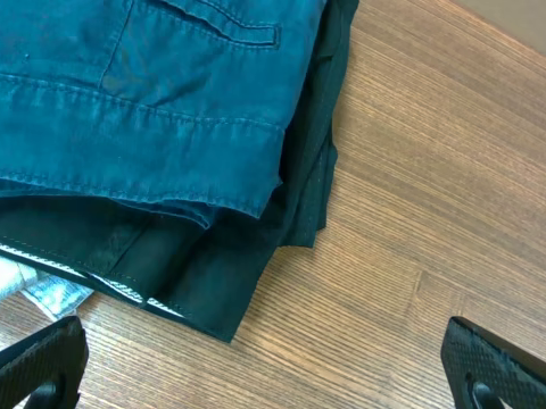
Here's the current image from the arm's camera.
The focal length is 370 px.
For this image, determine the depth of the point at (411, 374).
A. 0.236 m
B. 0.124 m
A. 0.236 m
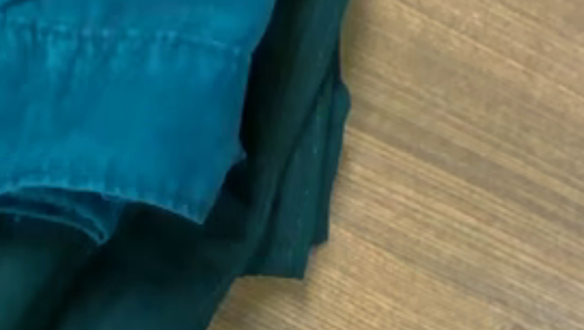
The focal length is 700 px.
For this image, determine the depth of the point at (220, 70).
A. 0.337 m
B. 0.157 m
B. 0.157 m
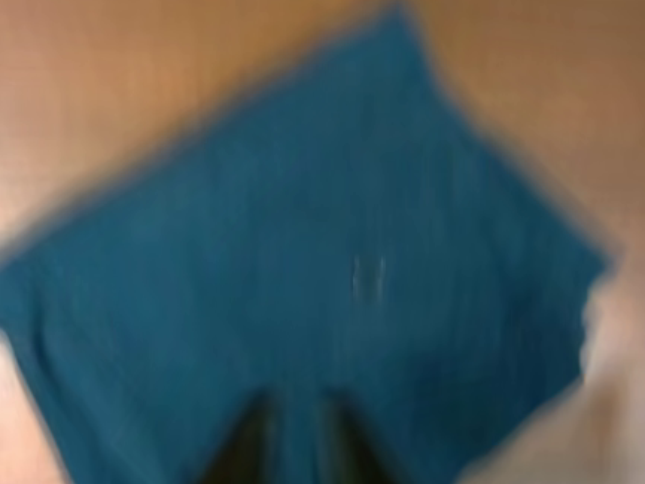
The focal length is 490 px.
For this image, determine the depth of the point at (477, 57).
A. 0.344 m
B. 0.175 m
A. 0.344 m
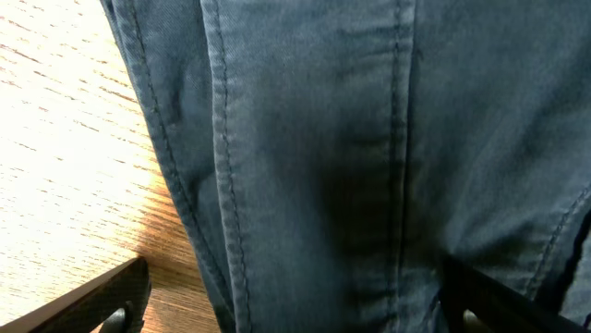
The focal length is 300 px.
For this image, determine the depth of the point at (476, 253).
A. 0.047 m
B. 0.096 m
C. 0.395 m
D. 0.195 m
B. 0.096 m
